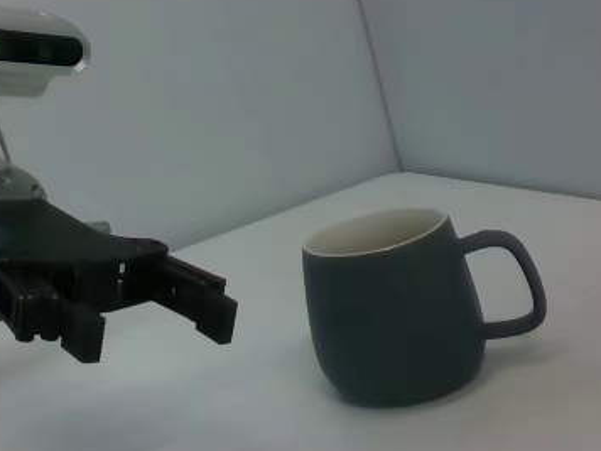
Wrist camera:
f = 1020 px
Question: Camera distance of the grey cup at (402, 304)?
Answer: It's about 52 centimeters away.

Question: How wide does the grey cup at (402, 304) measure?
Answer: I'd put it at 13 centimeters.

